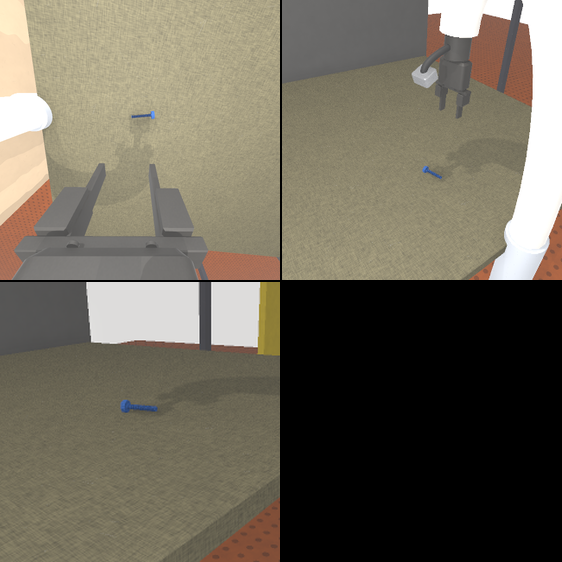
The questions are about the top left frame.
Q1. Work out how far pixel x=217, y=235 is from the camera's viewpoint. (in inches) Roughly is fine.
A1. About 20 in

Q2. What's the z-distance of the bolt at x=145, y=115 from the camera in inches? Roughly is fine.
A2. About 11 in

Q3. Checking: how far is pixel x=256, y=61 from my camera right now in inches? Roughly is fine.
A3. About 10 in

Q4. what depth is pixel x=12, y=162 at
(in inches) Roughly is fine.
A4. About 19 in

